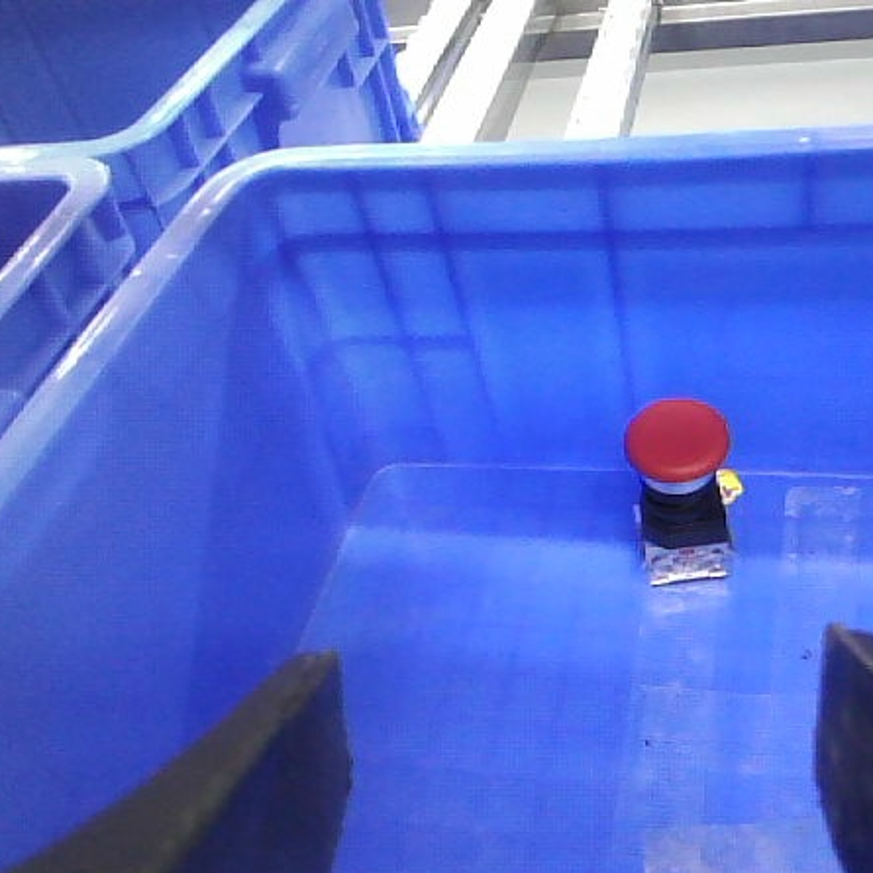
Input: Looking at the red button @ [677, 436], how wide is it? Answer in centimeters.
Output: approximately 3.6 cm
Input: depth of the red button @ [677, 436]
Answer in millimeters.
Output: approximately 340 mm
